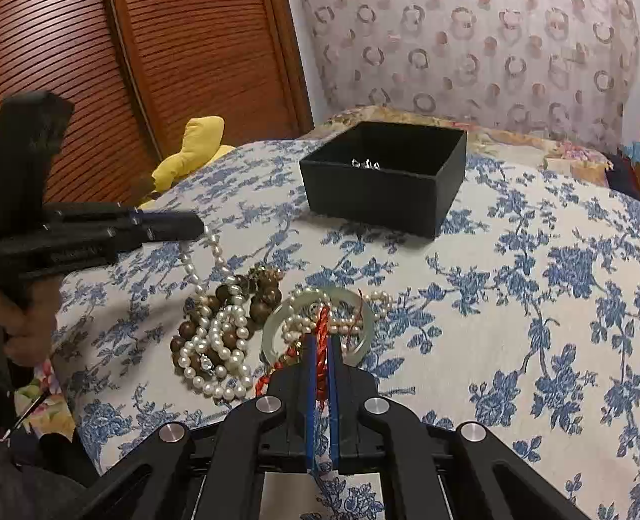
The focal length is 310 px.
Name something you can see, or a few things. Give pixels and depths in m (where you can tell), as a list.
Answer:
- red cord bracelet (322,331)
- pearl necklace (219,349)
- patterned curtain (474,29): 1.333 m
- pale jade bangle (272,331)
- strand (214,255)
- open black box (382,179): 0.234 m

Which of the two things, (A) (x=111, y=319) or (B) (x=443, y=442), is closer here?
(B) (x=443, y=442)

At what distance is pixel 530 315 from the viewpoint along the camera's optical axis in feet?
0.556

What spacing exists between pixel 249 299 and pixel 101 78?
905 millimetres

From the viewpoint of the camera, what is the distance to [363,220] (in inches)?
10.84

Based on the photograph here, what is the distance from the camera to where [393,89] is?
189.8cm

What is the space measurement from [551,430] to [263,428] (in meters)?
0.151

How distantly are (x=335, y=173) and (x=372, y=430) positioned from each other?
0.726 feet

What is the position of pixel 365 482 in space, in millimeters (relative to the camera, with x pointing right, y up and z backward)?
(22, -107, -120)

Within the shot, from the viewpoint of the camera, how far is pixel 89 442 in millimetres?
145

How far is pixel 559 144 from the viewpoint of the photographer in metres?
0.969

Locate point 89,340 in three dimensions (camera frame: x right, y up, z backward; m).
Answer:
(-0.216, -0.074, -0.224)

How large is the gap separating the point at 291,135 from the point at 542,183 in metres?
1.283

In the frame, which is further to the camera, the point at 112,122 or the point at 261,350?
the point at 112,122

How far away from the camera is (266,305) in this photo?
8.15 inches

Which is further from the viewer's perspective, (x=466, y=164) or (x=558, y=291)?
(x=466, y=164)

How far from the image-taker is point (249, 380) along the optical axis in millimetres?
174

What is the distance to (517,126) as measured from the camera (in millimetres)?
1590
